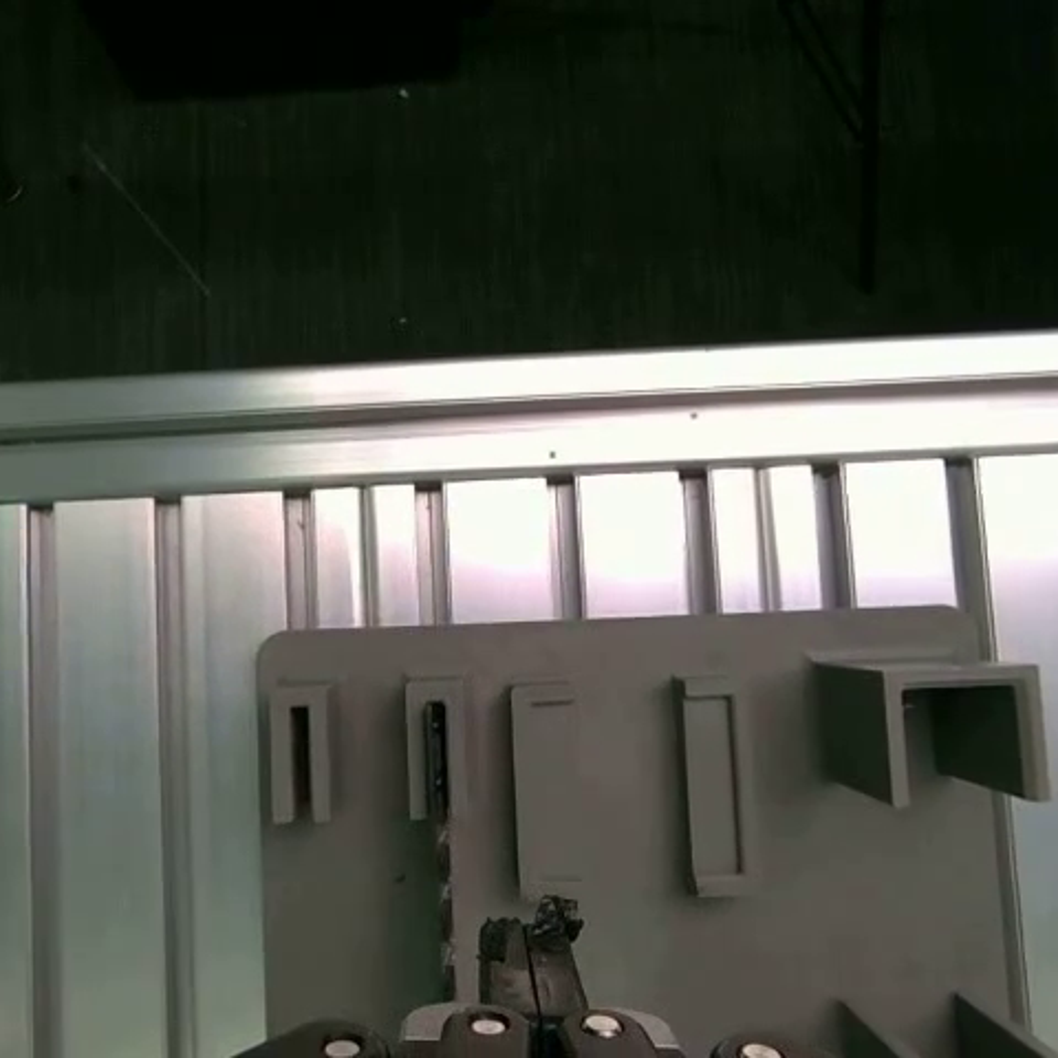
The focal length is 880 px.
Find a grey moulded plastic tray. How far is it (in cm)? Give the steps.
Pixel: (759, 794)
Endpoints: (265, 833), (1001, 833)
Apparent size = 1001 - 265 = 736 px
True size ≈ 21.1 cm
Depth = focal length · true size / apparent size = 880 · 21.1 / 736 = 25.2 cm
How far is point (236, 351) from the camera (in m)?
1.044
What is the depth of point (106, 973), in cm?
25.4
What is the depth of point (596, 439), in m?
0.258
